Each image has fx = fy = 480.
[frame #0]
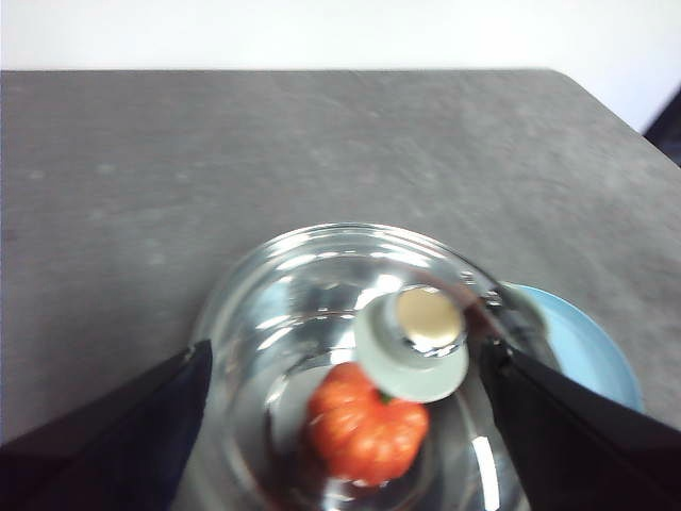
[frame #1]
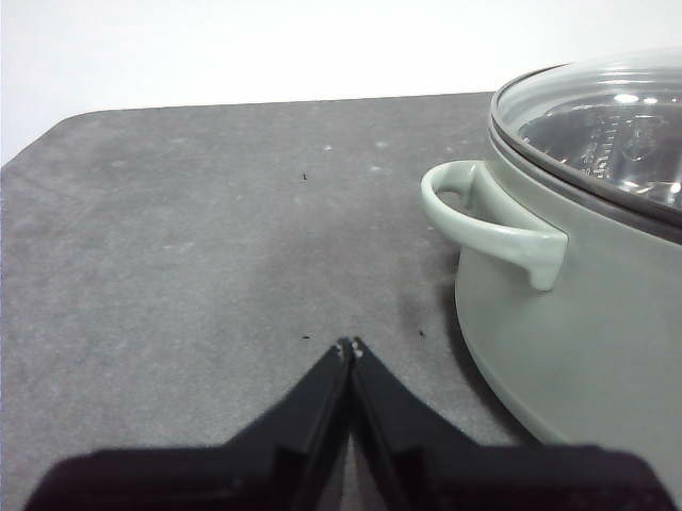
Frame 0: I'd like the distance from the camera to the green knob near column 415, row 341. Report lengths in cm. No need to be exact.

The camera is 25 cm from the green knob near column 415, row 341.

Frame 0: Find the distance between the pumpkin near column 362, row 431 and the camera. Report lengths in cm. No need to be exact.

It's roughly 30 cm from the lens.

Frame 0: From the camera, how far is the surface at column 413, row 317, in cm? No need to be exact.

Its depth is about 26 cm.

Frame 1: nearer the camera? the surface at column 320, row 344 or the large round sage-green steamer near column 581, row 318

The large round sage-green steamer near column 581, row 318 is closest.

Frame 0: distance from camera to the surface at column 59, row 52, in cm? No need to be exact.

Roughly 62 cm.

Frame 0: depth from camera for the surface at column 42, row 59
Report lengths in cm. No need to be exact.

62 cm.

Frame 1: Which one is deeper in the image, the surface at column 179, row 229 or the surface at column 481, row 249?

The surface at column 179, row 229, by depth.

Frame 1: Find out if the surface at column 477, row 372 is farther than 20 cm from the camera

yes

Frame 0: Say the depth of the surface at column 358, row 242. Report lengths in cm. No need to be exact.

37 cm.

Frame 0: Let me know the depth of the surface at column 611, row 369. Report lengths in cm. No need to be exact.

About 52 cm from the camera.

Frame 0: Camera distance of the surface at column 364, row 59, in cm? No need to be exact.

Looks like 85 cm.

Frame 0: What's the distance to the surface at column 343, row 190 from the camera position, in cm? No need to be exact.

About 62 cm from the camera.

